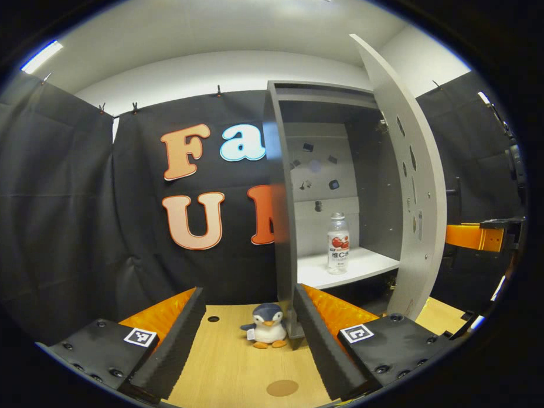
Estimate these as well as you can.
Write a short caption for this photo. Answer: Gripper facing a penguin plush and an open cabinet
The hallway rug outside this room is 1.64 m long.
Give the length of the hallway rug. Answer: 1.64 m
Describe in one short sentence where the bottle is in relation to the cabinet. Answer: The bottle is standing on a shelf inside the open cabinet.
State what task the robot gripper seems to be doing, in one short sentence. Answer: The gripper seems to be approaching a plush toy on the table, perhaps to pick it up.
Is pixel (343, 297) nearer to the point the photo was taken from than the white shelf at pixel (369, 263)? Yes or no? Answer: no
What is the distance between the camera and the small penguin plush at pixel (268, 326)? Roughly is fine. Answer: about 0.50 meters
